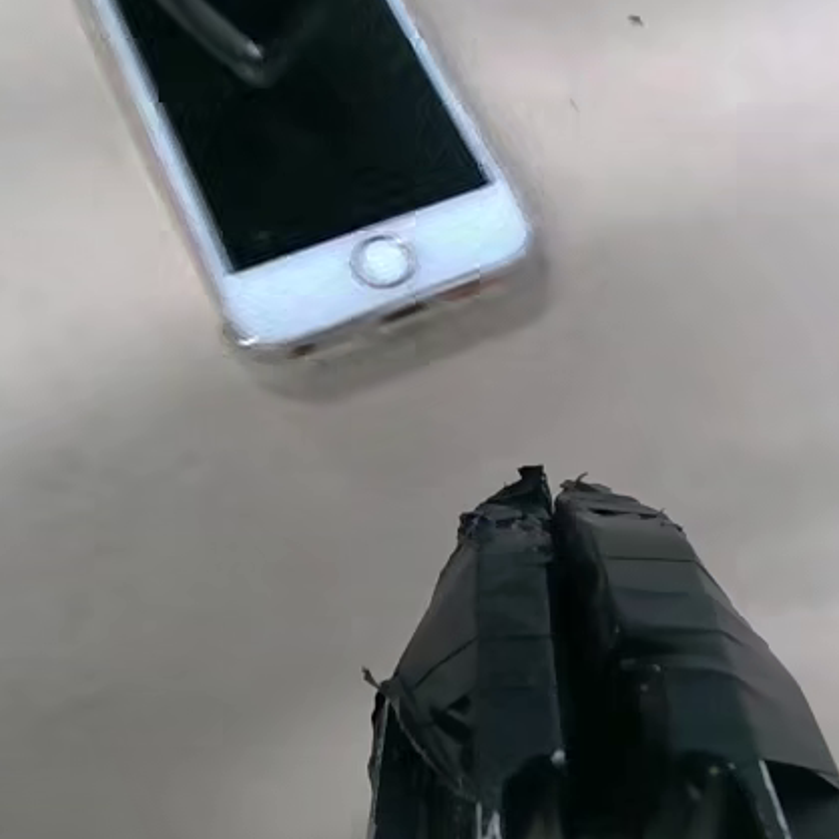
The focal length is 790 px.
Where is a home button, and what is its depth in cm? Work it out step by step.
Position in the image: (382, 261)
Edges: (352, 261), (412, 261)
Apparent size = 412 - 352 = 60 px
Physical size ≈ 1.0 cm
Distance = focal length · physical size / apparent size = 790 · 1.0 / 60 = 13.2 cm
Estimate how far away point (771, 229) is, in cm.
15.2
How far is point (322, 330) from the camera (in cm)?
13.1
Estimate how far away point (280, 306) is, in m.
0.131
